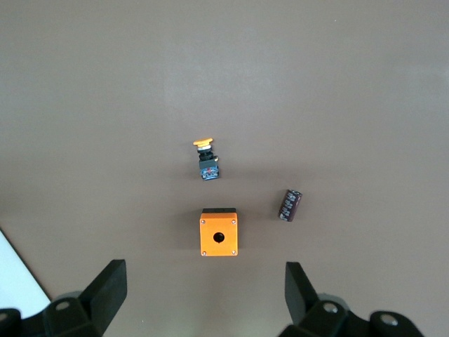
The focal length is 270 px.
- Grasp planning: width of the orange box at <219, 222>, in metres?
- Close to 0.072 metres.
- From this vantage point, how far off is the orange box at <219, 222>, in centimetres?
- Depth: 52.0 centimetres.
